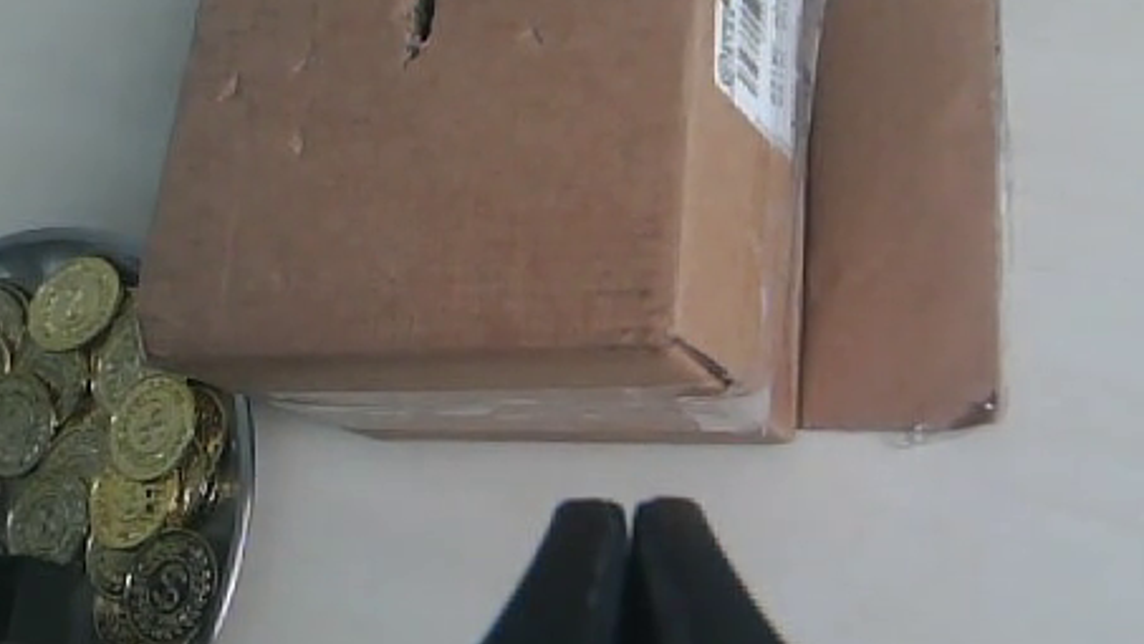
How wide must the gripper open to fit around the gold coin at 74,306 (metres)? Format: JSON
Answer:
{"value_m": 0.034}
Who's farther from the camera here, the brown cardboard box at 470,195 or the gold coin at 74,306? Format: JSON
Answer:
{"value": "gold coin"}
